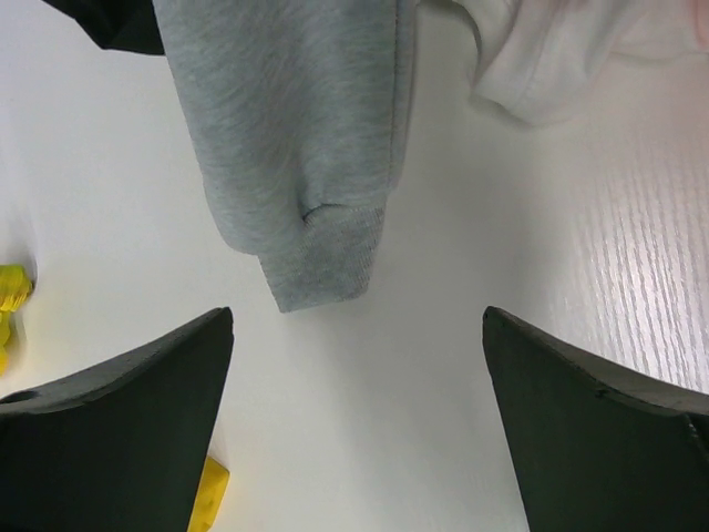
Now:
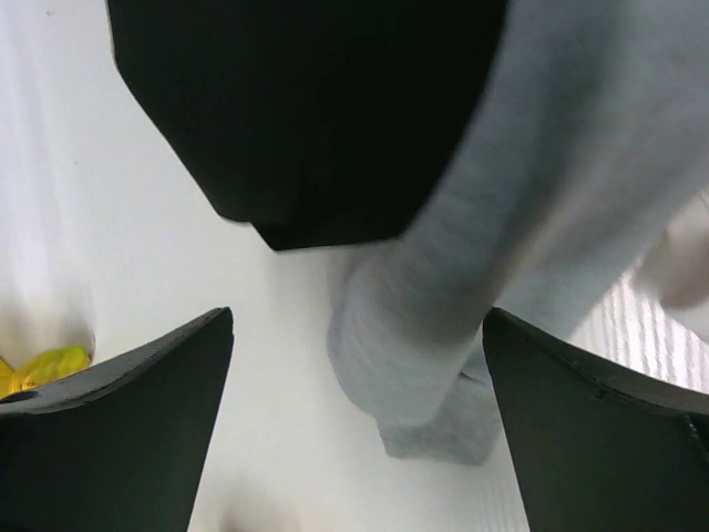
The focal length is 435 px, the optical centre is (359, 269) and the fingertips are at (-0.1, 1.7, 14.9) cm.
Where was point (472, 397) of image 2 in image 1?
[338, 226]
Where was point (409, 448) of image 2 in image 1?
[295, 297]
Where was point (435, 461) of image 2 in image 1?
[318, 305]
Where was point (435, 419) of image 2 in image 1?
[312, 260]
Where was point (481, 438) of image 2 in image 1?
[351, 268]
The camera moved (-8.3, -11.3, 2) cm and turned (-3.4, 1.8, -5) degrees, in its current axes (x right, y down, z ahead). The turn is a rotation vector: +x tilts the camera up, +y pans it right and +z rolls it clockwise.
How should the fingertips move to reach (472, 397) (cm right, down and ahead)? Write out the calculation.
In image 1: (338, 226)
Lens distortion: small
With the camera's turn undone = (338, 226) rotated by (3.4, -1.8, 5) degrees = (329, 197)
Shift in y = 197 - 397 = -200 px
Pixels from centre = 197 - 269 = -72 px
Depth = (focal length × move down - pixels from centre × move ahead) / shift = (435 × (-11.3) - (-72) × 2) / (-200) = (-4915.5 - (-144)) / (-200) = -4771.5 / (-200) = 23.9 cm
Right of the camera = (x - centre x) × depth / focal length = (472 - 359) × 23.9 / 435 = 6.2 cm
Down from the camera = (y - centre y) × depth / focal length = (397 - 269) × 23.9 / 435 = 7.0 cm
From the fingertips = (right, down, depth) - fingertips = (6.2, 7.0, 23.9) - (-0.1, 1.7, 14.9) = (6.3, 5.3, 9.0) cm
Between the fingers? no
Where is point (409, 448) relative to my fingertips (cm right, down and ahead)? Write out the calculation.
In image 1: (295, 297)
Lens distortion: small
With the camera's turn undone = (295, 297) rotated by (3.4, -1.8, 5) degrees = (280, 265)
Shift in y = 265 - 448 = -183 px
Pixels from centre = 265 - 269 = -4 px
Depth = (focal length × move down - pixels from centre × move ahead) / shift = (435 × (-11.3) - (-4) × 2) / (-183) = (-4915.5 - (-8)) / (-183) = -4907.5 / (-183) = 26.8 cm
Right of the camera = (x - centre x) × depth / focal length = (409 - 359) × 26.8 / 435 = 3.1 cm
Down from the camera = (y - centre y) × depth / focal length = (448 - 269) × 26.8 / 435 = 11.0 cm
From the fingertips = (right, down, depth) - fingertips = (3.1, 11.0, 26.8) - (-0.1, 1.7, 14.9) = (3.2, 9.3, 11.9) cm
Between the fingers? no
